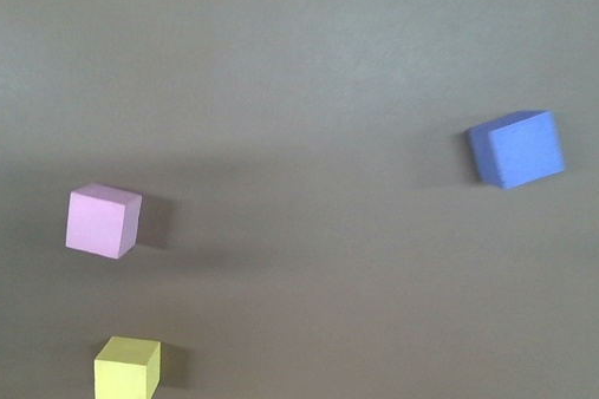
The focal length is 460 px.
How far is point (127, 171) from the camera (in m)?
0.528
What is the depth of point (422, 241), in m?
0.535
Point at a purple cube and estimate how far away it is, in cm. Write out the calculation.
Position in the image: (516, 149)
Opposite edges: (506, 116), (526, 183)
Size in pixels = √((526 - 506)² + (183 - 116)²) = 70 px
Physical size ≈ 7.0 cm
Distance = focal length × physical size / size in pixels = 460 × 7.0 / 70 = 46.0 cm
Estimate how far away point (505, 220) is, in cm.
52.3
